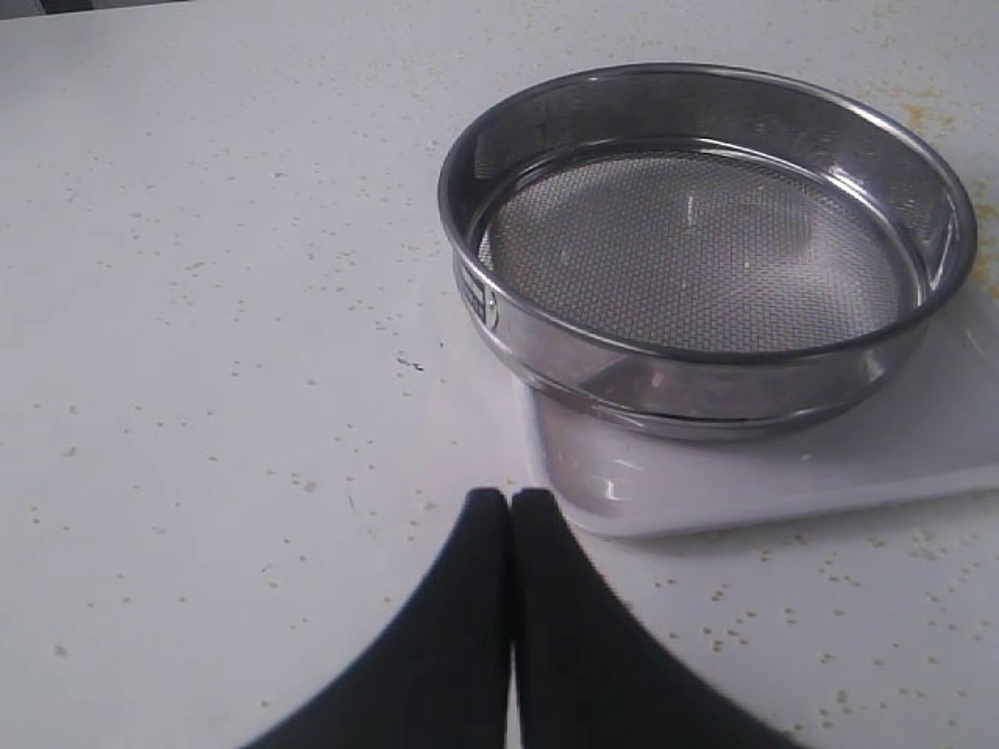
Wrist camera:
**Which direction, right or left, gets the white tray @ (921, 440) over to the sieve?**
left

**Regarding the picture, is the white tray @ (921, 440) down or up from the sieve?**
down

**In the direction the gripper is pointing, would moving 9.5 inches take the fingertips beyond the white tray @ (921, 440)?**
yes

